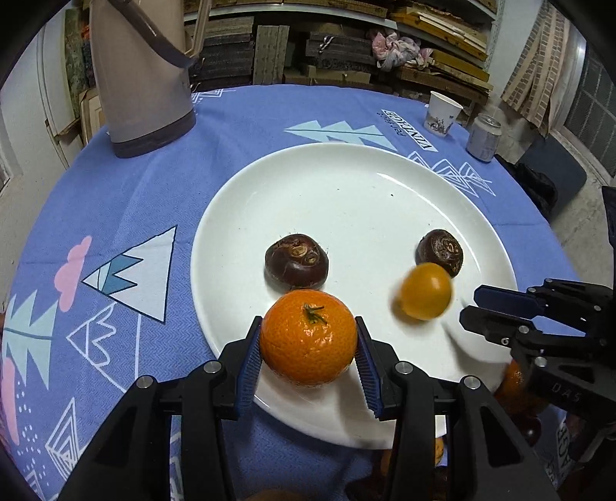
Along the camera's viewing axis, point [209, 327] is 11 cm out.
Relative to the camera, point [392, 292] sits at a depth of 17 cm.
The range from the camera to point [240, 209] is 18 cm.
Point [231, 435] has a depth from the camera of 11 cm.
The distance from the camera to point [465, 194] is 27 cm.
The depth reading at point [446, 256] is 16 cm.
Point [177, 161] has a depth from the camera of 25 cm.
